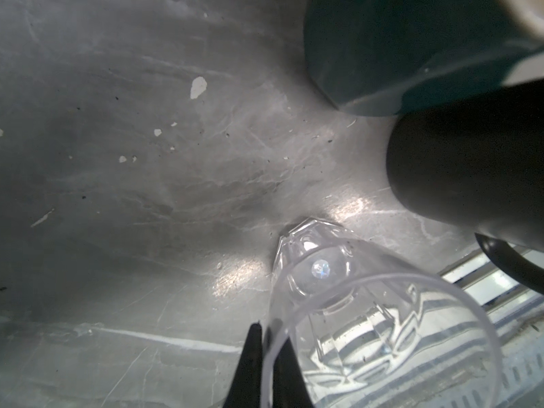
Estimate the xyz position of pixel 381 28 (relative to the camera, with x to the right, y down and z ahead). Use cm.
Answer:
(3.1, -4.7, 6.6)

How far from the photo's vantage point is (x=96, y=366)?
6.37 inches

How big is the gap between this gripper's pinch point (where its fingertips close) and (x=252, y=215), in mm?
78

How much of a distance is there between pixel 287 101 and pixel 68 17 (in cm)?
13.2

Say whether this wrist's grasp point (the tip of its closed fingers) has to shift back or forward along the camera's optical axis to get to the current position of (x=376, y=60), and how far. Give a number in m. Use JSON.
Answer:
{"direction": "back", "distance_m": 0.017}

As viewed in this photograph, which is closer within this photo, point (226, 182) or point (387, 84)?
point (387, 84)

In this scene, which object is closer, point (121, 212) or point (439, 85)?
point (439, 85)

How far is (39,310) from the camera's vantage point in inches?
5.98

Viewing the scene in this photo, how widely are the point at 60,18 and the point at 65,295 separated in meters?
0.159

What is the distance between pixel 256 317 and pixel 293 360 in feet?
0.339

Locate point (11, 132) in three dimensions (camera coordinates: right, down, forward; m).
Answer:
(-0.155, -0.040, 0.134)

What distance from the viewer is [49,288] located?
15.0 centimetres

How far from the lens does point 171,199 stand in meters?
0.149

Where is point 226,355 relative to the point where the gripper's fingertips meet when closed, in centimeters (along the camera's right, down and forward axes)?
(-3.2, 5.5, 7.6)

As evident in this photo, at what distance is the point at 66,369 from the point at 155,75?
20.0 cm

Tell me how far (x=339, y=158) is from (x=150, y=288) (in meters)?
0.155

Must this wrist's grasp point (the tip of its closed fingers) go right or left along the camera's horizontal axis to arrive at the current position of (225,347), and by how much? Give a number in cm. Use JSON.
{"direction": "left", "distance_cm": 3.3}

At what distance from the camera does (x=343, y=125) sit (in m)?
0.152

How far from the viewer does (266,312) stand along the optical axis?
16.8 centimetres

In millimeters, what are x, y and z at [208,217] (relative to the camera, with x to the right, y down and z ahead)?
(-43, 8, 153)

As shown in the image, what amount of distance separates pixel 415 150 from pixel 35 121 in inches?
8.89

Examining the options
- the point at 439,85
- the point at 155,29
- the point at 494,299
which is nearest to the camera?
the point at 439,85

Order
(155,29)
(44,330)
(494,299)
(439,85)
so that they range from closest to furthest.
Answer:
(439,85)
(155,29)
(44,330)
(494,299)

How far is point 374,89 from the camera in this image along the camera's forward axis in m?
0.089

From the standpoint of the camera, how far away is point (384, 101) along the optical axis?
3.91 inches

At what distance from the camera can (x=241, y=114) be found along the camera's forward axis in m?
0.145
